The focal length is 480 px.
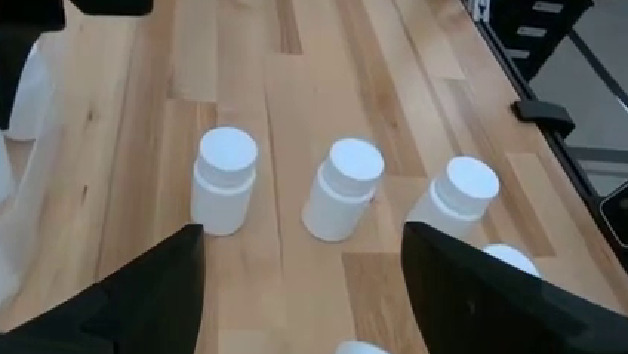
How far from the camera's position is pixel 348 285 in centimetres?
33.1

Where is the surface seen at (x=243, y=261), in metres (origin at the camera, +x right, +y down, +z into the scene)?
(-0.048, 0.057, 0.322)

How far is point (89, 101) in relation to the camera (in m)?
0.377

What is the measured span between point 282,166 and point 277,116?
0.058 metres

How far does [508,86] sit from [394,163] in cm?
20.2

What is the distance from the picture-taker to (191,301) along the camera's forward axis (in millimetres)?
89

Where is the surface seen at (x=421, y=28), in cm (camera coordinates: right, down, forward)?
(12.5, -17.4, 57.2)

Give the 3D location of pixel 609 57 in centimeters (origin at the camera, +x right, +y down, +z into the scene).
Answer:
(143.4, -58.8, 246.1)

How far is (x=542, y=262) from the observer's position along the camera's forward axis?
15.20 inches

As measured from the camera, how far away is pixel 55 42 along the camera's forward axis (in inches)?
16.18

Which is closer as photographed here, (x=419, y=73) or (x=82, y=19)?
(x=82, y=19)

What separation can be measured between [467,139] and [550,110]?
0.368ft

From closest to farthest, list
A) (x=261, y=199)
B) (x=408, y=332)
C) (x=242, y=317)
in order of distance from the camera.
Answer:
(x=242, y=317), (x=408, y=332), (x=261, y=199)

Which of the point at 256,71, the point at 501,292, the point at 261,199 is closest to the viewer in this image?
the point at 501,292

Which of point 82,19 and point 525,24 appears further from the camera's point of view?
point 525,24

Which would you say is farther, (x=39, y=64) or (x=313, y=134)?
(x=313, y=134)

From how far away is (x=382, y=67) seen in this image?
19.81 inches

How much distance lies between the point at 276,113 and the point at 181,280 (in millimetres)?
348

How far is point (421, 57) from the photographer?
20.94 inches

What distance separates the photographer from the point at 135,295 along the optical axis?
6.8 centimetres

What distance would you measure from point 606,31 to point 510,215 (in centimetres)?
273.7

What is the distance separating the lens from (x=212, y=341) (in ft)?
0.927

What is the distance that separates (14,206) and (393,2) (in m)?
0.484
